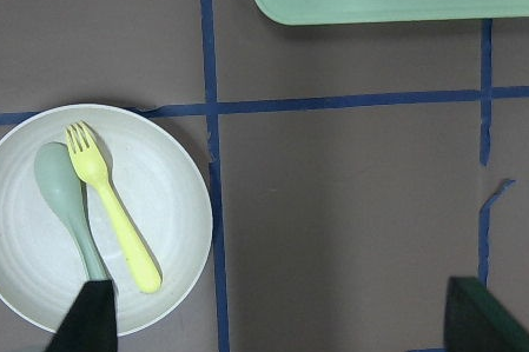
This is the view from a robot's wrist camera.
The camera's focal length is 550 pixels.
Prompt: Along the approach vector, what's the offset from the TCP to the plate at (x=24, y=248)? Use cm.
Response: 29.9 cm.

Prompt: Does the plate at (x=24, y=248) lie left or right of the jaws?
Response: Left.

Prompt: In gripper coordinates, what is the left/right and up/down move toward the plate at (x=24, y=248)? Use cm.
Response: Left 20.5 cm and down 10.3 cm.

